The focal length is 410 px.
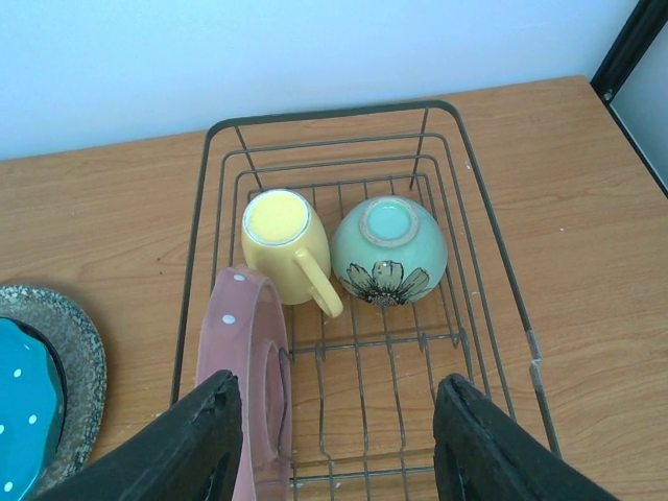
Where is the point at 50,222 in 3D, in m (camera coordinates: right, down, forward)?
(-0.351, -0.032, 0.502)

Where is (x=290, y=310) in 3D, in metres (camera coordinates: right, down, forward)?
(-0.045, 0.065, 0.428)

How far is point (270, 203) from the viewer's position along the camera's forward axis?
347 mm

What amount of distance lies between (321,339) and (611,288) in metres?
0.305

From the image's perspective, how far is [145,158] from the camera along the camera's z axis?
1.789 feet

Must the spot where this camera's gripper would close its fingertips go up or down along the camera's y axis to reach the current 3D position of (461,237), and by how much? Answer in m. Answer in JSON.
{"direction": "up", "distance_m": 0.045}

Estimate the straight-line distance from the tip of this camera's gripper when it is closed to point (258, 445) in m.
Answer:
0.173

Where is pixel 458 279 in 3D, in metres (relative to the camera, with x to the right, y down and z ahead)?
(0.133, 0.033, 0.435)

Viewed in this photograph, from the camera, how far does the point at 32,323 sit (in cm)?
42.5

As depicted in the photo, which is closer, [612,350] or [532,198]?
[612,350]

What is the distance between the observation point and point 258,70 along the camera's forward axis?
50.9 centimetres

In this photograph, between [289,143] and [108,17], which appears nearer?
[108,17]

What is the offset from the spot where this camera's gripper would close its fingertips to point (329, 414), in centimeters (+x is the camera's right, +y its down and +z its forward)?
(-0.5, 12.1, 28.1)

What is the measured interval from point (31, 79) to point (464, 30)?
52.4 cm

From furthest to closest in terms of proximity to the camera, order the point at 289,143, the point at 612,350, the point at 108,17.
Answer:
the point at 289,143, the point at 108,17, the point at 612,350

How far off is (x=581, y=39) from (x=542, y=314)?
0.384 m

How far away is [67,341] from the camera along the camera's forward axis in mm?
406

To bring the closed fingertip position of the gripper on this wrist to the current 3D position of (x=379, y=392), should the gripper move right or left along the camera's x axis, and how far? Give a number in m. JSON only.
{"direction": "right", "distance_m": 0.042}

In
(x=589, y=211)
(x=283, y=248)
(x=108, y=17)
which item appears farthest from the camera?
(x=589, y=211)

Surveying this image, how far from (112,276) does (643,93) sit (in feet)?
2.361

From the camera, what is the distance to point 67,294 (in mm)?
452

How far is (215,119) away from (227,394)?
542 mm

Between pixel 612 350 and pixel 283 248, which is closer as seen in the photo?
pixel 283 248

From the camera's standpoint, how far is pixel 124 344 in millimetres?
420

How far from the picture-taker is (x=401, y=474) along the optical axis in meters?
0.350

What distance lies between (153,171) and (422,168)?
0.347 m

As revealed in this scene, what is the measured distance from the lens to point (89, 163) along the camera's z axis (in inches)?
21.53
